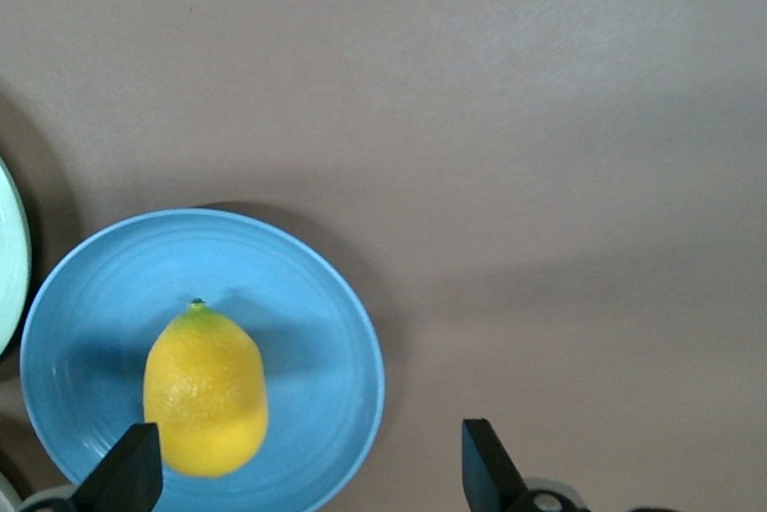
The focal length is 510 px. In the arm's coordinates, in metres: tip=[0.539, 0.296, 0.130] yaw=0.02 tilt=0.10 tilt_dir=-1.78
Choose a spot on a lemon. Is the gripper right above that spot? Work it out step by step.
Lemon: at (203, 378)
Spot straight below the gripper: (328, 307)
Offset right in the picture ≈ -0.057 m
Offset up in the picture ≈ -0.021 m
Picture right, in the arm's axes = (cos(yaw), sin(yaw)) = (cos(0.02), sin(0.02)) = (1.000, 0.020)
Picture up, in the arm's axes = (-sin(yaw), cos(yaw)) = (-0.020, 1.000)
Move = offset right · picture right + offset up · picture up = -0.057 · (1.000, 0.020) + (-0.021) · (-0.020, 1.000) = (-0.057, -0.022) m
Target = tip + move = (0.539, 0.296) + (-0.057, -0.022) = (0.482, 0.274) m
Length of the move = √((-0.057)² + (-0.022)²) = 0.061 m
Lined up (within 0.02 m)? 0.061 ≥ 0.02, so no
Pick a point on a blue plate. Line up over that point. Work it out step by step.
Blue plate: at (100, 311)
Spot straight below the gripper: (328, 307)
Offset right in the picture ≈ -0.125 m
Offset up in the picture ≈ -0.002 m
Picture right, in the arm's axes = (cos(yaw), sin(yaw)) = (cos(0.02), sin(0.02)) = (1.000, 0.020)
Picture up, in the arm's axes = (-sin(yaw), cos(yaw)) = (-0.020, 1.000)
Move = offset right · picture right + offset up · picture up = -0.125 · (1.000, 0.020) + (-0.002) · (-0.020, 1.000) = (-0.125, -0.005) m
Target = tip + move = (0.539, 0.296) + (-0.125, -0.005) = (0.414, 0.291) m
Length of the move = √((-0.125)² + (-0.005)²) = 0.125 m
Lined up to begin with (within 0.02 m)? 0.125 ≥ 0.02, so no
